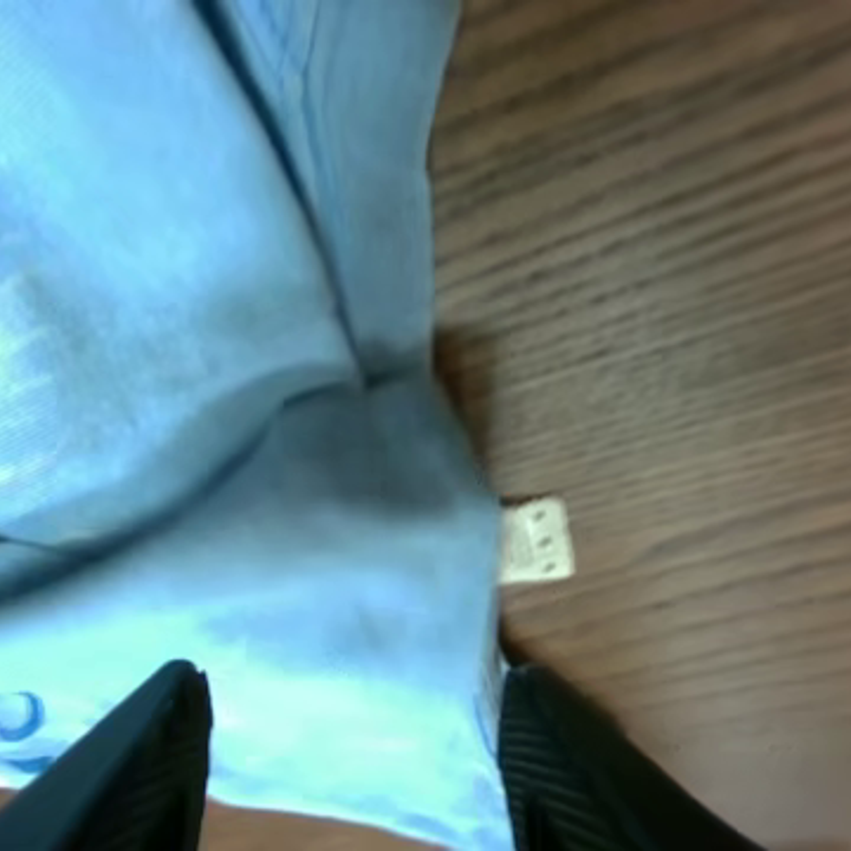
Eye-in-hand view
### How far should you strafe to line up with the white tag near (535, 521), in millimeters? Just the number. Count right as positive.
40

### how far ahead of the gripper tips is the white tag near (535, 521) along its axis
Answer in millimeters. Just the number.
73

